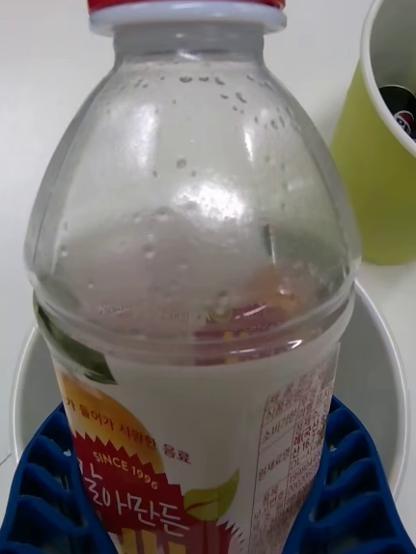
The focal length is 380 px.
Q1. Looking at this photo, what's the depth of pixel 413,313?
A1. 42.9 cm

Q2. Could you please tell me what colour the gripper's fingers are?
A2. Dark blue

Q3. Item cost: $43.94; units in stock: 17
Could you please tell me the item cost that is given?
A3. $43.94

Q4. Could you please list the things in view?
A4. A plastic bottle, blue gripper fingers, a round white container and a yellow-green container with a dark object inside.

Q5. depth of the gray bin at pixel 374,371
A5. 21.3 cm

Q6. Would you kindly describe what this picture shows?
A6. A blue gripper is around a clear plastic bottle with a Korean label, held over a round white container, with a yellow-green container nearby.

